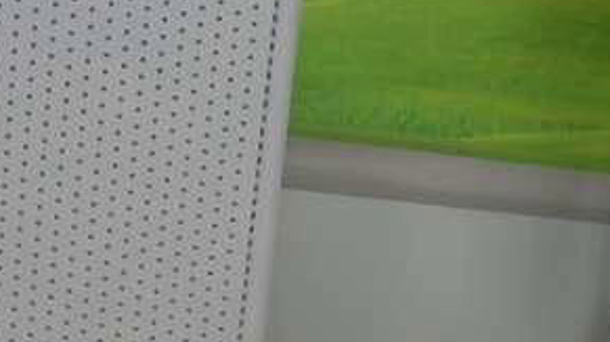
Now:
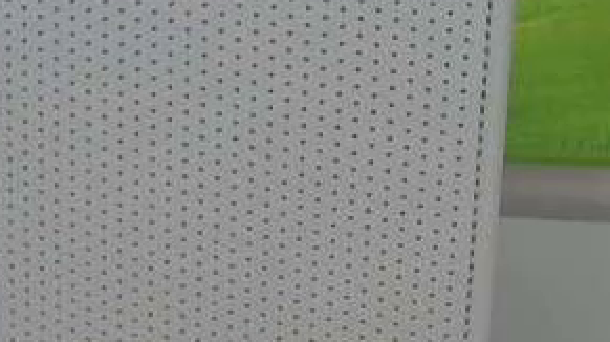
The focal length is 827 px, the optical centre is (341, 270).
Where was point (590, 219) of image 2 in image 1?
[371, 195]
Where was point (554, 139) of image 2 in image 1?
[341, 116]
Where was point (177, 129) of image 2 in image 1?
out of view
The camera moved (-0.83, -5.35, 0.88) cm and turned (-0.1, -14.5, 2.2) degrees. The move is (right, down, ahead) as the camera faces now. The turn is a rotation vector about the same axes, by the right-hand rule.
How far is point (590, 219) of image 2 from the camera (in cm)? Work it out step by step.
Same point in image 1: (371, 195)
Lens distortion: small
Corrected for the turn = (371, 195) rotated by (0.1, 14.5, -2.2) degrees = (584, 185)
Shift in y = 185 − 219 = -34 px
Pixels from centre = 185 − 270 = -85 px
Depth = (focal length × move down − pixels from centre × move ahead) / shift = (827 × (-5.35) − (-85) × 0.88) / (-34) = (-4424.45 − (-74.8)) / (-34) = -4349.65 / (-34) = 127.9 cm
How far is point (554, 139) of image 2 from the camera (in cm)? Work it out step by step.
Same point in image 1: (341, 116)
Lens distortion: small
Corrected for the turn = (341, 116) rotated by (0.1, 14.5, -2.2) degrees = (549, 106)
Shift in y = 106 − 139 = -33 px
Pixels from centre = 106 − 270 = -164 px
Depth = (focal length × move down − pixels from centre × move ahead) / shift = (827 × (-5.35) − (-164) × 0.88) / (-33) = (-4424.45 − (-144.32)) / (-33) = -4280.13 / (-33) = 129.7 cm
